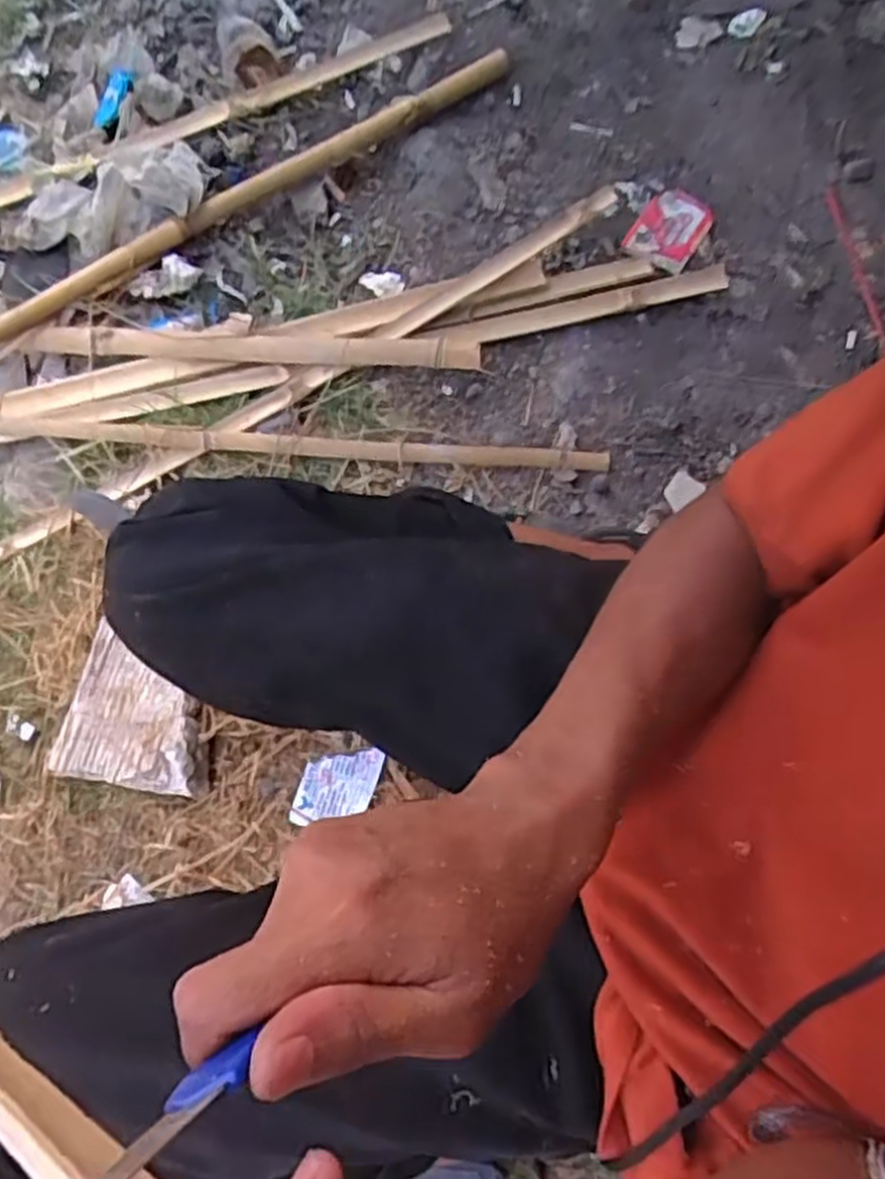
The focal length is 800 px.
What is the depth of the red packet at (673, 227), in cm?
89.1
